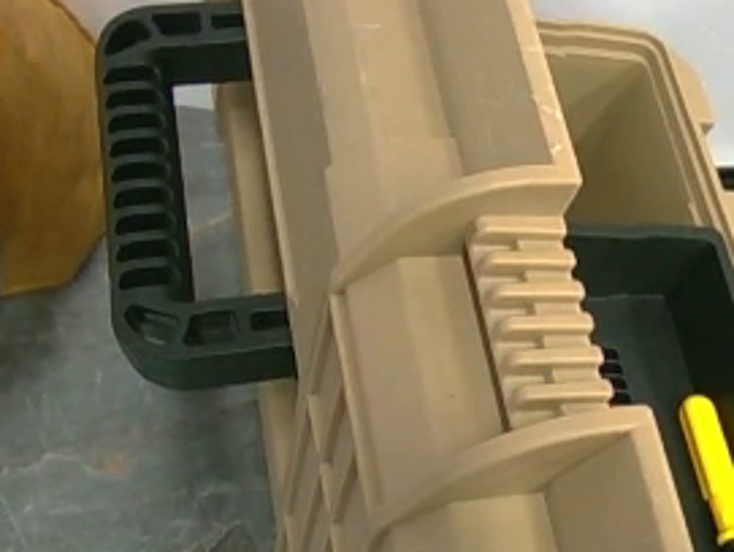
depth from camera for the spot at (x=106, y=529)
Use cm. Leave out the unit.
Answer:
58.0
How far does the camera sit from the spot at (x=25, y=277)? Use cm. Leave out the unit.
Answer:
60.8
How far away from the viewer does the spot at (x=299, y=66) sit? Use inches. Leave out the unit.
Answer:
11.4
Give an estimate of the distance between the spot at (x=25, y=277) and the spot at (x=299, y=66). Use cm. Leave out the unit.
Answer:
36.3
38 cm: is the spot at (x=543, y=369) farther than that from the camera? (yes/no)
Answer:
No.
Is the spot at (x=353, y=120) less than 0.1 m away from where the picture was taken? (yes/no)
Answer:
No.
